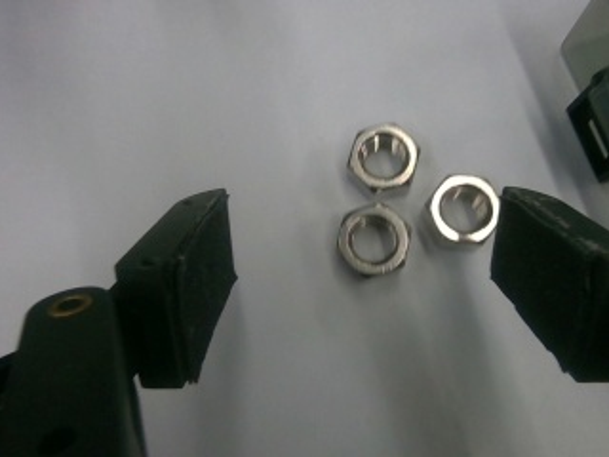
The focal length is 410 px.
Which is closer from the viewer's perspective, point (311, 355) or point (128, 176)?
point (311, 355)

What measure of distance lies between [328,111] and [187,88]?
53mm

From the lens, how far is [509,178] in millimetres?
130

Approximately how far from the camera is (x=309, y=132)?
14.4 cm

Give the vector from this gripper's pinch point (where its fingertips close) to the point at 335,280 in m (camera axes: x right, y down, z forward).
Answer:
(-0.007, 0.008, 0.020)

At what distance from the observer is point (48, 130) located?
0.523ft

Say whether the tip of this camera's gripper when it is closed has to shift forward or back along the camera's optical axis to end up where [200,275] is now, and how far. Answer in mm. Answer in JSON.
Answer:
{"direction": "back", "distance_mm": 27}

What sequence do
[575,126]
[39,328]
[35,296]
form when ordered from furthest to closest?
[35,296] > [575,126] > [39,328]

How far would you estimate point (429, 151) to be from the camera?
0.446 feet

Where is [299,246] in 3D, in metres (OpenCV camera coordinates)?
(-0.001, 0.006, 0.135)

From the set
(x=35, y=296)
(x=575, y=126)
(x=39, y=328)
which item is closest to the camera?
(x=39, y=328)

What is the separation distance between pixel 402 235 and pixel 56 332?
0.296 feet

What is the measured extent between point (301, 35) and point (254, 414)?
13.2cm

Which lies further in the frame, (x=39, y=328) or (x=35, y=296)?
(x=35, y=296)

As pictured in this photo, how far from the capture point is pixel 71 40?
16.7 centimetres

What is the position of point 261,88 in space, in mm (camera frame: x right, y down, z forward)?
(-15, -51, 151)

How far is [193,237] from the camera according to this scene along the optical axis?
82 millimetres

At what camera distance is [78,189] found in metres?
0.152

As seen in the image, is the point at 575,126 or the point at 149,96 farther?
the point at 149,96

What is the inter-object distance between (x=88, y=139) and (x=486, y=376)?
0.516 ft

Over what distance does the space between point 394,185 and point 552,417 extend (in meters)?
0.081

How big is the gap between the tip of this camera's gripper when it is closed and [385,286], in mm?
21

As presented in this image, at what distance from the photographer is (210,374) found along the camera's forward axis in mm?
131

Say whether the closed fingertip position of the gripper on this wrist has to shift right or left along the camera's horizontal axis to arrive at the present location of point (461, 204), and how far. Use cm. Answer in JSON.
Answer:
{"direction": "right", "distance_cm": 3.4}

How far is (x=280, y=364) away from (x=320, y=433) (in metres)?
0.023

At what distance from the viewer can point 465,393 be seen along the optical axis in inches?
4.64

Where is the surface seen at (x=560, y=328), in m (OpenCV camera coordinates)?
(0.049, 0.019, 0.076)
